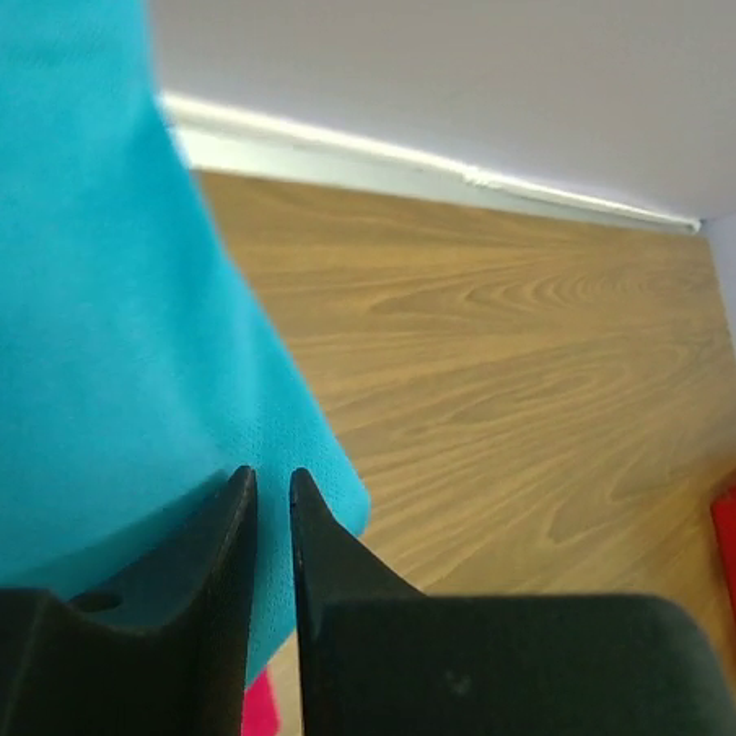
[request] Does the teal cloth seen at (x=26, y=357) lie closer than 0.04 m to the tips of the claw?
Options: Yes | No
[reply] No
